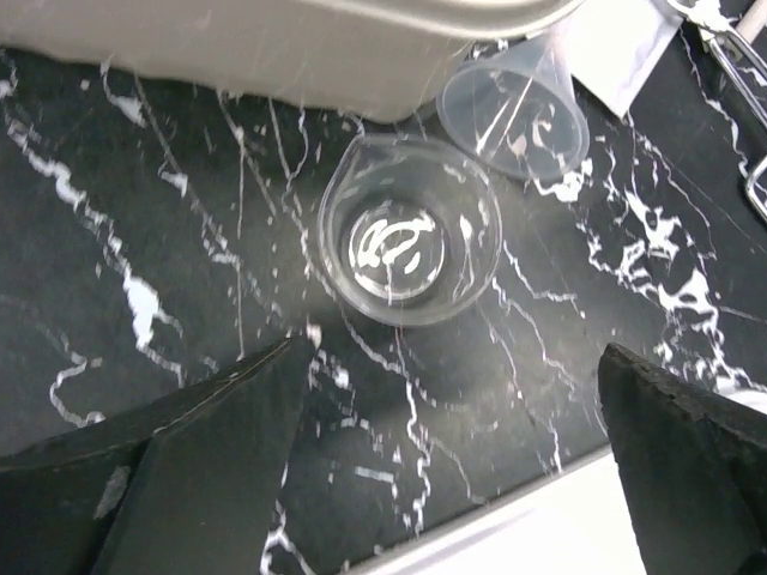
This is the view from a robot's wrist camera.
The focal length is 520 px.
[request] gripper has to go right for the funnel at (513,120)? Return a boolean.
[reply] True
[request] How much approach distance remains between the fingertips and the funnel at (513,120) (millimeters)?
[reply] 130
